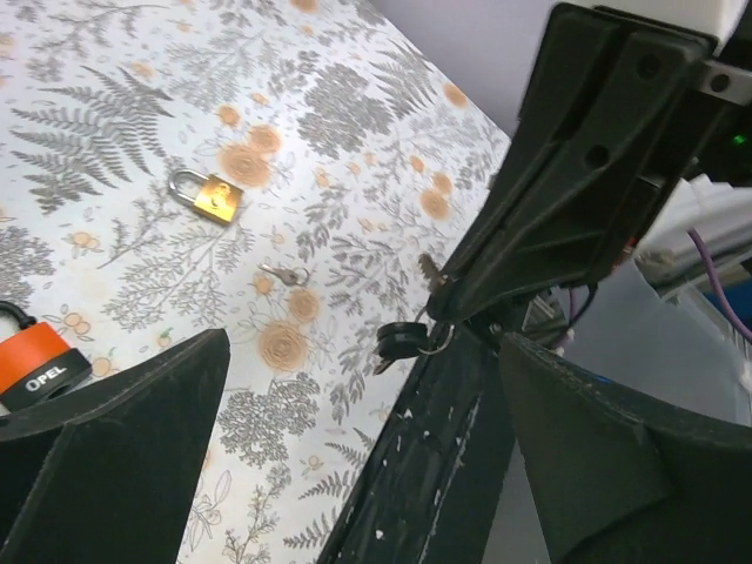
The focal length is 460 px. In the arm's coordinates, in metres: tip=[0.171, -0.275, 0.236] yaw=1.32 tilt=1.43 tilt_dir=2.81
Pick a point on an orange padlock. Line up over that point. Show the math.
Orange padlock: at (35, 358)
Where the gripper would land: (204, 450)
Error right in the image ≈ -0.108 m
Error up in the image ≈ 0.035 m
Image right, in the arm's axes = (cos(yaw), sin(yaw)) = (cos(1.32), sin(1.32)) = (0.248, 0.969)
Image up, in the arm's axes = (-sin(yaw), cos(yaw)) = (-0.969, 0.248)
Move = error right * image right + error up * image up = -0.108 * (0.248, 0.969) + 0.035 * (-0.969, 0.248) = (-0.061, -0.096) m
New position = tip + move = (0.171, -0.275) + (-0.061, -0.096) = (0.110, -0.371) m
Length of the move = sqrt((-0.061)^2 + (-0.096)^2) = 0.114 m
Already lined up (within 0.02 m)? 0.114 >= 0.02, so no
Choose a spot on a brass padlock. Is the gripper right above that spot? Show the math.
Brass padlock: at (207, 195)
Where the gripper would land: (204, 450)
Error right in the image ≈ -0.036 m
Error up in the image ≈ 0.194 m
Image right, in the arm's axes = (cos(yaw), sin(yaw)) = (cos(1.32), sin(1.32)) = (0.248, 0.969)
Image up, in the arm's axes = (-sin(yaw), cos(yaw)) = (-0.969, 0.248)
Move = error right * image right + error up * image up = -0.036 * (0.248, 0.969) + 0.194 * (-0.969, 0.248) = (-0.197, 0.013) m
New position = tip + move = (0.171, -0.275) + (-0.197, 0.013) = (-0.026, -0.262) m
Length of the move = sqrt((-0.197)^2 + 0.013^2) = 0.197 m
Lined up (within 0.02 m)? 0.197 >= 0.02, so no
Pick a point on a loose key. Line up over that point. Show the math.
Loose key: at (282, 276)
Where the gripper would land: (204, 450)
Error right in the image ≈ 0.038 m
Error up in the image ≈ 0.145 m
Image right, in the arm's axes = (cos(yaw), sin(yaw)) = (cos(1.32), sin(1.32)) = (0.248, 0.969)
Image up, in the arm's axes = (-sin(yaw), cos(yaw)) = (-0.969, 0.248)
Move = error right * image right + error up * image up = 0.038 * (0.248, 0.969) + 0.145 * (-0.969, 0.248) = (-0.131, 0.073) m
New position = tip + move = (0.171, -0.275) + (-0.131, 0.073) = (0.040, -0.202) m
Length of the move = sqrt((-0.131)^2 + 0.073^2) = 0.150 m
Already lined up (within 0.02 m)? 0.150 >= 0.02, so no
